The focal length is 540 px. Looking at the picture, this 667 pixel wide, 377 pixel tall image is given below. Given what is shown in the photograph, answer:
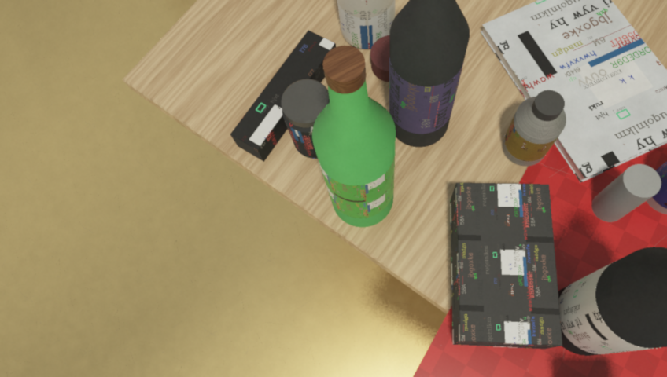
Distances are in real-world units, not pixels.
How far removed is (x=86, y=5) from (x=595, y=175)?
1.940 metres

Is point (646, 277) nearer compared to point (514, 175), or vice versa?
point (646, 277)

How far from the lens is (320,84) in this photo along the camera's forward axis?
60.3 cm

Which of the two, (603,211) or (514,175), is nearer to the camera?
(603,211)

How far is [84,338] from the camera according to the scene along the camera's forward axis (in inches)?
62.01

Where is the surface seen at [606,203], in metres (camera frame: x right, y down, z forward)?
(0.301, 0.017, 0.592)

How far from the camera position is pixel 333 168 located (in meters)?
0.481

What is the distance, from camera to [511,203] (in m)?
0.573

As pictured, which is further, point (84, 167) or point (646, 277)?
point (84, 167)

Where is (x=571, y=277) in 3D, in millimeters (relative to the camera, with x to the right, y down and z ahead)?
(268, 101, 605)

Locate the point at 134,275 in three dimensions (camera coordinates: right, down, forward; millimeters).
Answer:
(-603, 263, 1625)

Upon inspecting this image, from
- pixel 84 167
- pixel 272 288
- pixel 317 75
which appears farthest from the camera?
pixel 84 167

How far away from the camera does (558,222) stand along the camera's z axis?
627mm

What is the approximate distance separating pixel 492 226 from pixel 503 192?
0.040m

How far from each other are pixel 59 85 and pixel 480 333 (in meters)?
1.818

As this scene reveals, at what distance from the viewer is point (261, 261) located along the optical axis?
5.253ft

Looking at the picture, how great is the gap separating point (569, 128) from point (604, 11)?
17.8 cm

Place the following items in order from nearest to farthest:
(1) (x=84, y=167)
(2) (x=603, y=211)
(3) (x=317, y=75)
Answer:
(2) (x=603, y=211)
(3) (x=317, y=75)
(1) (x=84, y=167)

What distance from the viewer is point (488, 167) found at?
66.0 cm

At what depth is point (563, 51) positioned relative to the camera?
68.3cm

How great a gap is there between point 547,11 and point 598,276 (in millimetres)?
395

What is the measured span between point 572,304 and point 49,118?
182.3 cm

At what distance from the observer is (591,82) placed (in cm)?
66.5
